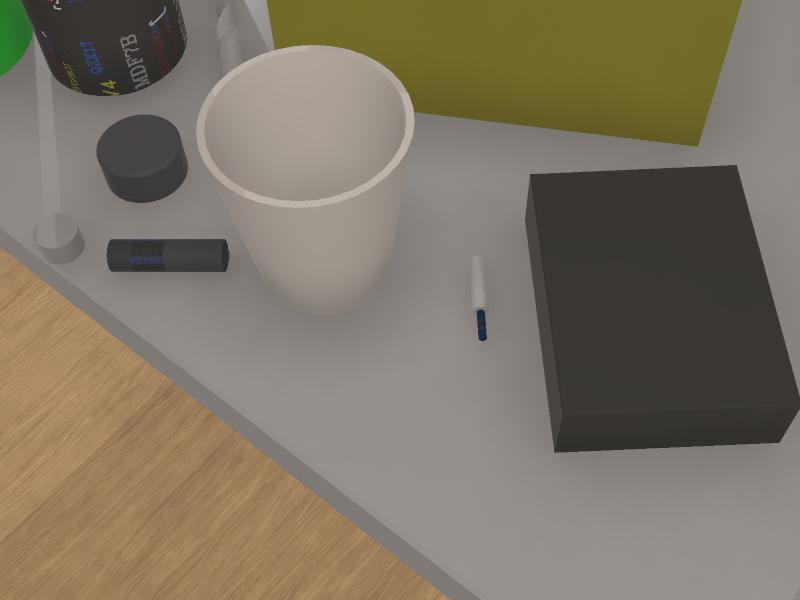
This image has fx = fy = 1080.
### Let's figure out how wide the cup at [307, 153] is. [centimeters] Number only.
7.6

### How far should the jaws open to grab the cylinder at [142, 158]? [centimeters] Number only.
3.7

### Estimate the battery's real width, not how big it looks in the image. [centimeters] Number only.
1.4

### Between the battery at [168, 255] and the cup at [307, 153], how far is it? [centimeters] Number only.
7.4

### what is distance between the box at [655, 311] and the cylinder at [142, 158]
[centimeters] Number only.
23.3

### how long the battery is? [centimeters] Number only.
5.2

